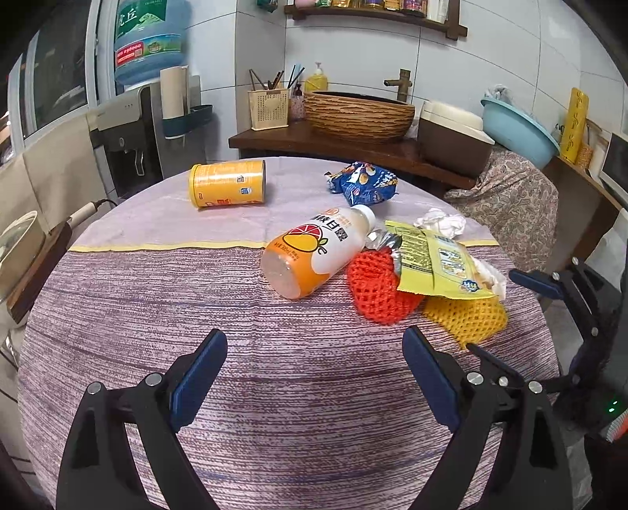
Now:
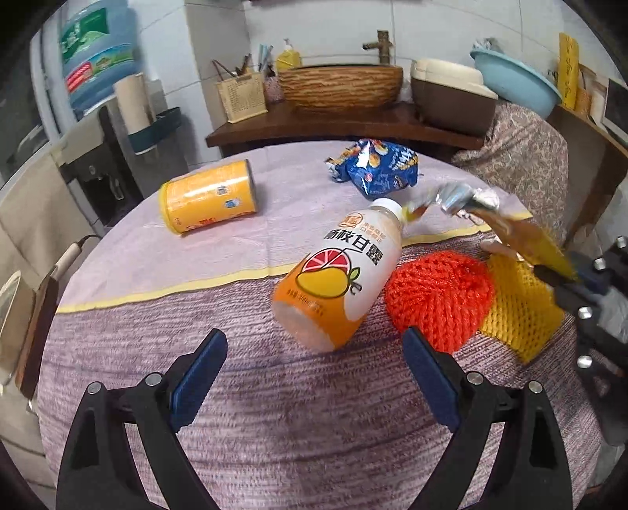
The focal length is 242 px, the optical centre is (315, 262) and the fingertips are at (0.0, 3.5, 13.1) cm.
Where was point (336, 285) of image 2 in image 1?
[309, 244]
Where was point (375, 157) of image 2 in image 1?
[364, 176]
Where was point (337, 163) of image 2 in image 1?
[334, 176]
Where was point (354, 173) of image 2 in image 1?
[345, 187]
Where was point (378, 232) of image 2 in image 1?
[347, 221]
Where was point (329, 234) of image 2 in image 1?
[312, 218]
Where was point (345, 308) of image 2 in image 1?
[312, 261]
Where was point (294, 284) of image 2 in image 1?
[280, 240]
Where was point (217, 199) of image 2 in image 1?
[235, 185]
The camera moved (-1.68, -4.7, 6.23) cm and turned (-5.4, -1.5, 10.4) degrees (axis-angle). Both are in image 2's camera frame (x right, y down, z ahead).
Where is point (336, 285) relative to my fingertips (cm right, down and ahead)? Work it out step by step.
Match in image 1: (309, 244)
Lens distortion: small
Without the rotation = (309, 244) rotated by (5.4, 1.5, -10.4) degrees = (310, 222)
Parallax in y = 222 - 285 = -63 px
Pixels from centre = 222 - 262 = -40 px
Depth = (focal length * move down - pixels from centre * move ahead) / parallax = (242 * (-4.7) - (-40) * 6.23) / (-63) = (-1137.4 - (-249.2)) / (-63) = -888.2 / (-63) = 14.1 cm
Right of the camera = (x - centre x) * depth / focal length = (336 - 315) * 14.1 / 242 = 1.2 cm
Down from the camera = (y - centre y) * depth / focal length = (285 - 262) * 14.1 / 242 = 1.3 cm
Offset = (right, down, depth) - fingertips = (1.2, 1.3, 14.1) - (0.0, 3.5, 13.1) = (1.2, -2.2, 1.0) cm
If I closed now, would that point be between the fingertips? no
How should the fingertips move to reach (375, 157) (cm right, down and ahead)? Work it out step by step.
Match in image 1: (364, 176)
Lens distortion: too large to triangulate
Depth by eye ≈ 26.7 cm
Right of the camera ≈ 7.3 cm
Down from the camera ≈ -12.8 cm
Offset = (right, down, depth) - fingertips = (7.3, -12.8, 26.7) - (0.0, 3.5, 13.1) = (7.3, -16.3, 13.6) cm
If I closed now, would that point be between the fingertips? no
